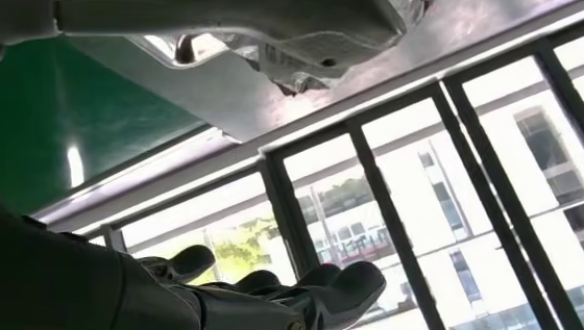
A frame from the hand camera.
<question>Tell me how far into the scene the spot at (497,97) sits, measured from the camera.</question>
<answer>257.8 cm</answer>
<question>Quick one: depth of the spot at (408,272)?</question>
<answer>257.7 cm</answer>
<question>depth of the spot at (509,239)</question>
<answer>243.8 cm</answer>
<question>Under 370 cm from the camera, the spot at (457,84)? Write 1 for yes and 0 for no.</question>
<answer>1</answer>
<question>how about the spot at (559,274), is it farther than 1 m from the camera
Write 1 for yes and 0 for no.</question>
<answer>1</answer>
